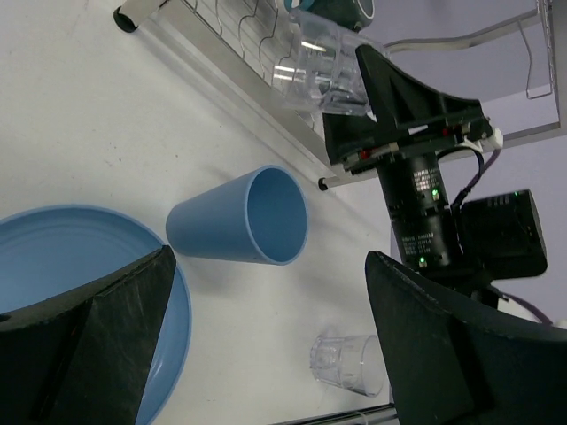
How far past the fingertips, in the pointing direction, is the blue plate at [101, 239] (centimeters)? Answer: Approx. 8.9 centimeters.
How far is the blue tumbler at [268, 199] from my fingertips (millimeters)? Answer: Roughly 205 millimeters.
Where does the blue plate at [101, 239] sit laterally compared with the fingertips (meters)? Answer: 0.151 meters left, roughly.
